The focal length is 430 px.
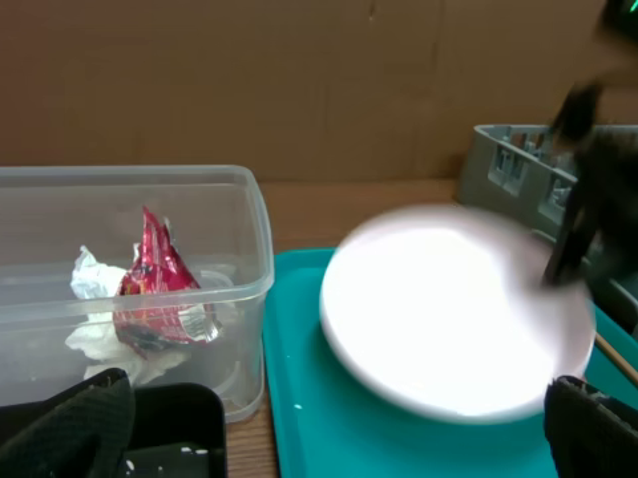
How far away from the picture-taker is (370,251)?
1.156 ft

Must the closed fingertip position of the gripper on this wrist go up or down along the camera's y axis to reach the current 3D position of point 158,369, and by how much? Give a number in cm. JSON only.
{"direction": "down", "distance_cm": 3.8}

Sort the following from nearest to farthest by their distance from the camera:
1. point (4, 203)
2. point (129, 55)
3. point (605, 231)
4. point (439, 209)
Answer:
1. point (605, 231)
2. point (4, 203)
3. point (129, 55)
4. point (439, 209)

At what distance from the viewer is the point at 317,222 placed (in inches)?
20.61

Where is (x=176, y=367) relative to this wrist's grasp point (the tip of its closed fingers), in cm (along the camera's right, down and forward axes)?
(-8.4, 3.8, 15.0)

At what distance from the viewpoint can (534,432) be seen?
10.96 inches

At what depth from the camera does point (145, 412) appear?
0.804ft

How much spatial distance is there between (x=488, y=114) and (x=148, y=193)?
506 millimetres

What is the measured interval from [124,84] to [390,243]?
379 millimetres

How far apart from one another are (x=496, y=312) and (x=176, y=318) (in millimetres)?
233

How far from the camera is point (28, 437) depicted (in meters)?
0.07

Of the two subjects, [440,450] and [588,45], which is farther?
[588,45]

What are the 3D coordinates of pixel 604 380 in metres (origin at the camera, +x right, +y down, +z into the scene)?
(0.222, 0.110, 0.321)

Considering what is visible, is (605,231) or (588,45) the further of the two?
(588,45)

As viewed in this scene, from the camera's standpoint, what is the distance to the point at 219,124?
565mm

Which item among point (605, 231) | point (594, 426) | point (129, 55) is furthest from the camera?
point (129, 55)

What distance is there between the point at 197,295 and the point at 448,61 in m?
0.51

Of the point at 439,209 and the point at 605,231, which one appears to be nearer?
the point at 605,231

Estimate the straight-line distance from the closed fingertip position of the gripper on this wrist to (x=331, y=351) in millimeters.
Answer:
248

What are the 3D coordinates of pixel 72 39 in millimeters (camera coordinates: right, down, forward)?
(-270, -220, 486)

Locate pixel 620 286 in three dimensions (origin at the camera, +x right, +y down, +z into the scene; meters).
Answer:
(0.276, 0.043, 0.377)

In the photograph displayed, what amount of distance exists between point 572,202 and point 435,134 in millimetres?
375

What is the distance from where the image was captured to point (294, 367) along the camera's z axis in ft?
1.05

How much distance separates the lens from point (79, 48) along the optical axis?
1.613 ft

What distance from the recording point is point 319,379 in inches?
12.27

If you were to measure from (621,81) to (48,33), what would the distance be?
2.618 ft

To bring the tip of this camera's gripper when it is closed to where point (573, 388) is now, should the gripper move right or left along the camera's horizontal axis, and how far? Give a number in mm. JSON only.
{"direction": "right", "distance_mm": 47}
